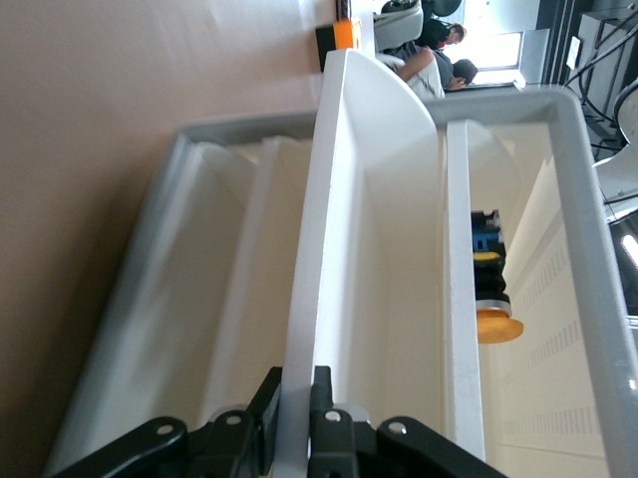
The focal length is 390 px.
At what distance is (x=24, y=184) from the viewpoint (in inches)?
7.76

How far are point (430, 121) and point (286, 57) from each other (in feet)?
1.211

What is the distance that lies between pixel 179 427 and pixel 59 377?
156 mm

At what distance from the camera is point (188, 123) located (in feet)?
0.992

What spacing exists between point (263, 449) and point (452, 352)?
10.5 cm

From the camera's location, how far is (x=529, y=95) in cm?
24.2

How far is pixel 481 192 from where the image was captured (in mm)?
296

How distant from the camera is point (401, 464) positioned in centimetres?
10.1

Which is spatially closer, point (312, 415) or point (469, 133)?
point (312, 415)

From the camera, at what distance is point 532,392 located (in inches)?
11.86

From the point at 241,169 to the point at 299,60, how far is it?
355 mm

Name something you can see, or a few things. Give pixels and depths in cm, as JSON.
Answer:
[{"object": "orange-capped button", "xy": [492, 319], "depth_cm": 21.5}]

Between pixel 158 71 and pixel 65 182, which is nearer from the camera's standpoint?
pixel 65 182

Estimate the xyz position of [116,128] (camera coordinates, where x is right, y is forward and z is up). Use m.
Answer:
(-0.136, 0.253, 0.076)

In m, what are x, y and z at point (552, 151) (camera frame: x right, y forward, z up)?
(0.144, 0.239, 0.057)

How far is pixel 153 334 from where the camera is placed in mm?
255

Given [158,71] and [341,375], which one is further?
[158,71]

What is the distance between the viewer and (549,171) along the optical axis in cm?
25.4
